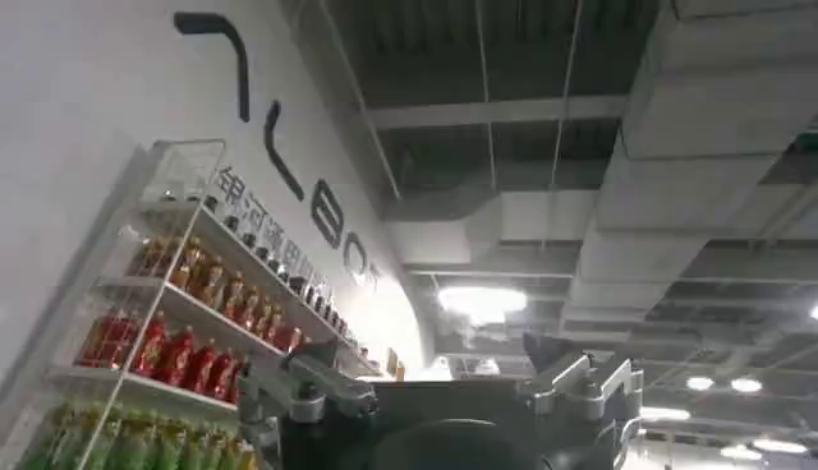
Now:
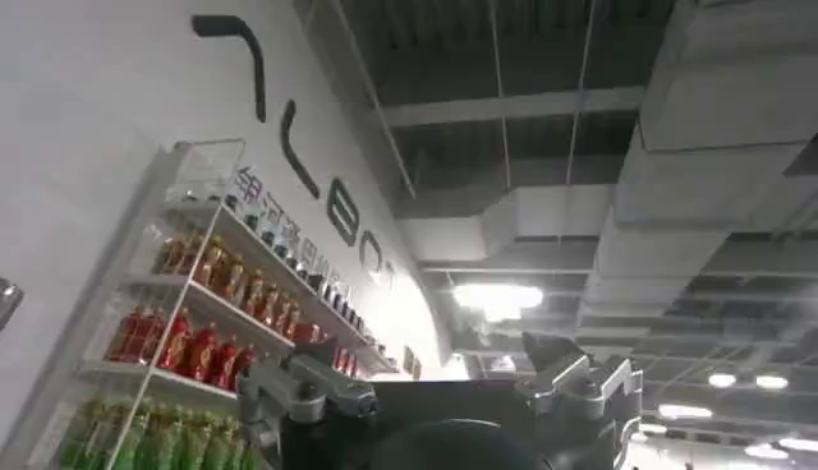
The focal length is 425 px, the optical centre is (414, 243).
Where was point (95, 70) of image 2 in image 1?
[70, 66]
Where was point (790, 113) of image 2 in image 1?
[765, 124]
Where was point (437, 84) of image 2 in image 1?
[424, 88]
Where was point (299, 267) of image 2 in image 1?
[281, 269]
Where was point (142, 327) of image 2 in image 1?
[115, 331]
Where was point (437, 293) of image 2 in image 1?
[422, 295]
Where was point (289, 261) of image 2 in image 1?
[271, 263]
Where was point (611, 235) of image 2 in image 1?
[594, 240]
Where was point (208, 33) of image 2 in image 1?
[191, 31]
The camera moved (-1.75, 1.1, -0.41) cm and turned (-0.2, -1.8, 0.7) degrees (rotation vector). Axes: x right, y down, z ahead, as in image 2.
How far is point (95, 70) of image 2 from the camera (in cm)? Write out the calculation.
Same point in image 1: (70, 66)
Lens distortion: small
Corrected for the turn = (70, 66) rotated by (0.2, 1.8, -0.7) degrees = (89, 73)
Disparity in x = 89 - 95 = -6 px, too small to triangulate
Depth ~ 158.1 cm
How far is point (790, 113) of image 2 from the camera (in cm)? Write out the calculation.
Same point in image 1: (765, 124)
Lens distortion: small
Corrected for the turn = (765, 124) rotated by (0.2, 1.8, -0.7) degrees = (787, 115)
Disparity in x = 787 - 790 = -3 px, too small to triangulate
Depth ~ 266.8 cm
